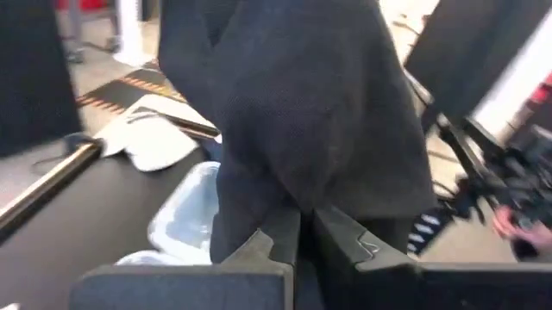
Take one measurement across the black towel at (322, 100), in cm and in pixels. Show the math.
True size ~ 7.7 cm
Edge pixels: (216, 125), (405, 82)
Size in pixels = sqrt((405 - 216)**2 + (125 - 82)**2) = 194 px
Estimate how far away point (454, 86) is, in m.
0.620
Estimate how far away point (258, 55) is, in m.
0.100
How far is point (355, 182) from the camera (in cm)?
11.7
